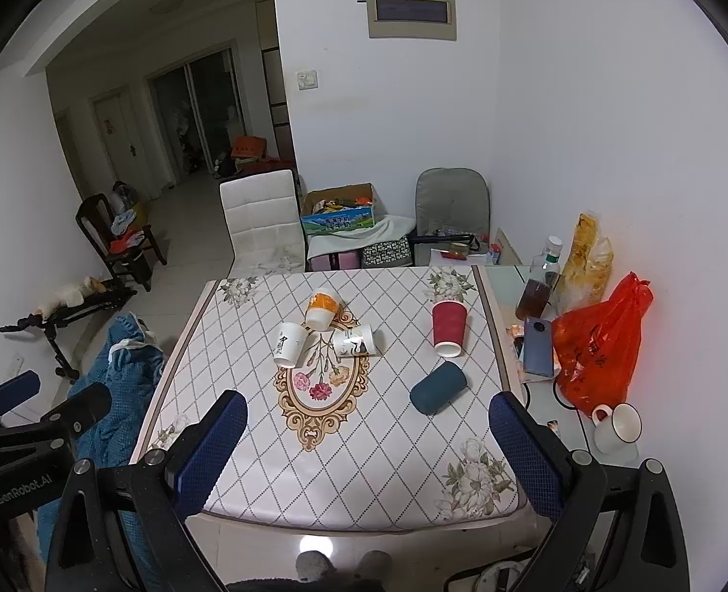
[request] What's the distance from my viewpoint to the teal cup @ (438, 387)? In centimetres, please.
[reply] 53.7
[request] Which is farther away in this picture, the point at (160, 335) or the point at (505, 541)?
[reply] point at (160, 335)
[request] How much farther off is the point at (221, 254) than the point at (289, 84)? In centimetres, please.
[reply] 129.4
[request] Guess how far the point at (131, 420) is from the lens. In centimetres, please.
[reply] 80.0
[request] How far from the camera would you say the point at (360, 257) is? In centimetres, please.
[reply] 142.9
